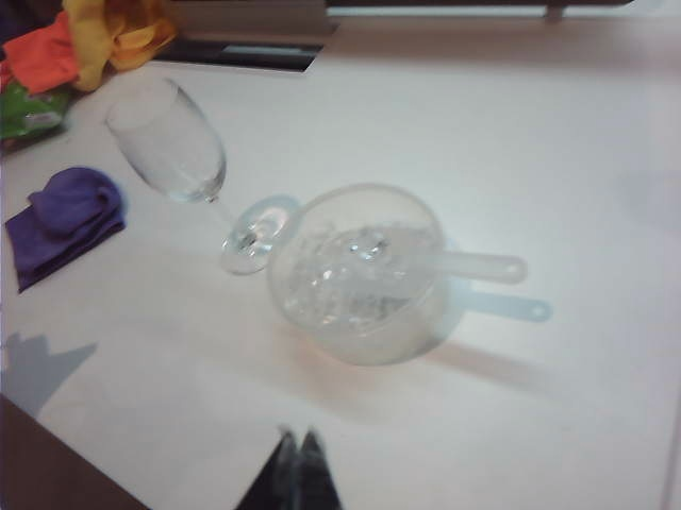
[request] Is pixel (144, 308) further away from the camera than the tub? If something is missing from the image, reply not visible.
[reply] Yes
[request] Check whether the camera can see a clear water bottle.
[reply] No
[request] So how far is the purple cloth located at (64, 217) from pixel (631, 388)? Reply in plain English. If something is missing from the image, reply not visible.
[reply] My estimate is 65.1cm.
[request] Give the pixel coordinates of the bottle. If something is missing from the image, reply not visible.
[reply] not visible
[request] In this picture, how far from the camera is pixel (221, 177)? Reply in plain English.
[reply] It's roughly 44.3cm from the lens.
